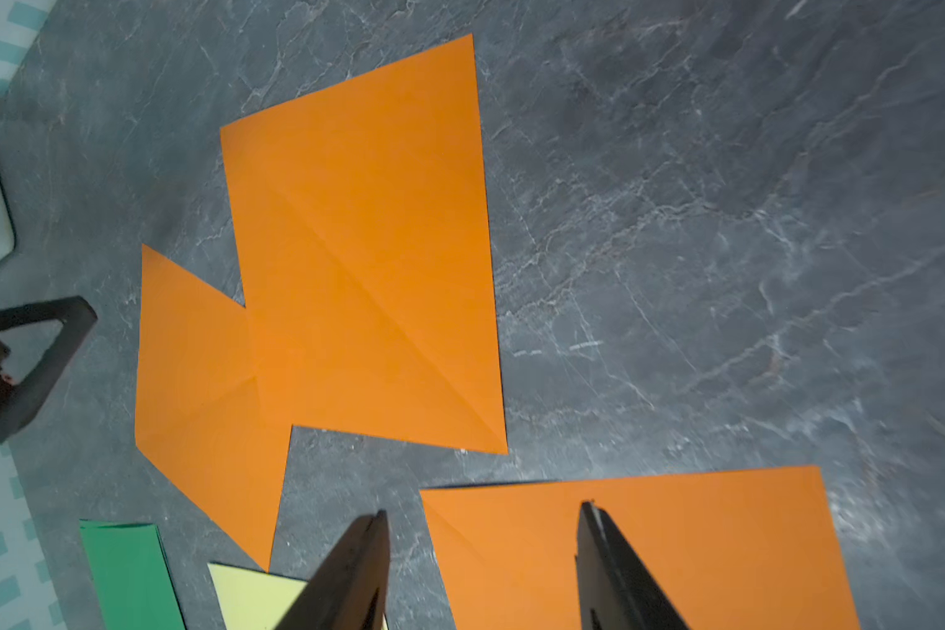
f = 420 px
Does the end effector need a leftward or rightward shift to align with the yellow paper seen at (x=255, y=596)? The answer is left.
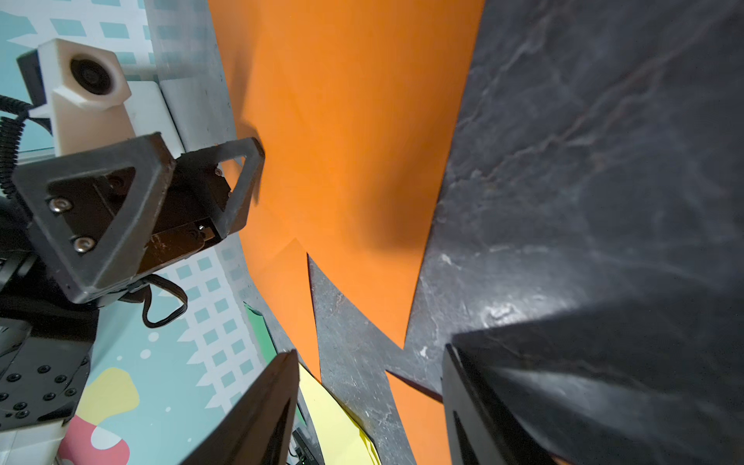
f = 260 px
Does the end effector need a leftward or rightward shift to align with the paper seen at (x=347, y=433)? The answer is left.
